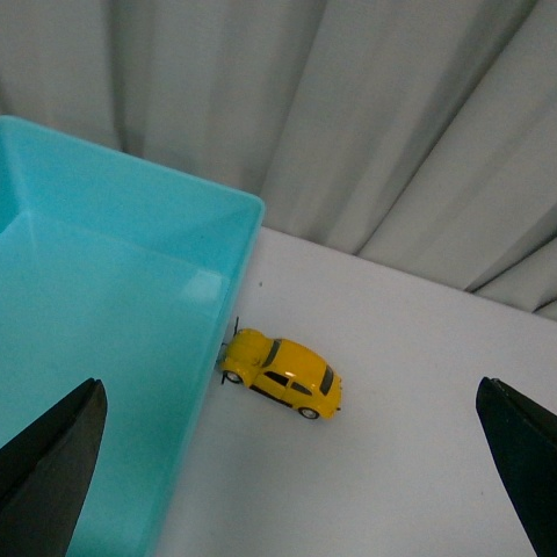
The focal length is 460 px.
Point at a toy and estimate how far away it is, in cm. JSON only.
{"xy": [279, 368], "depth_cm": 37.8}
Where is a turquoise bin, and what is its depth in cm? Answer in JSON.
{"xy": [51, 260], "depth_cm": 43.9}
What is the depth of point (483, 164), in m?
0.394
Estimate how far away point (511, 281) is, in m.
0.505
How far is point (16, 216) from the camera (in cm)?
45.5
